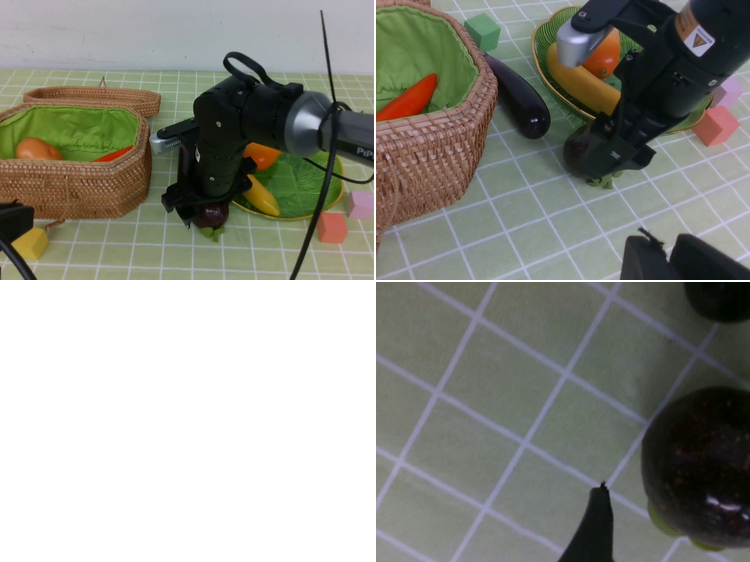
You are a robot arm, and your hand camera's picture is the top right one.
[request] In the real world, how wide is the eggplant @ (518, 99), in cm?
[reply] 3.7 cm or so.
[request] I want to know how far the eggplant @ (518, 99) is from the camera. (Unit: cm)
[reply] Roughly 46.4 cm.
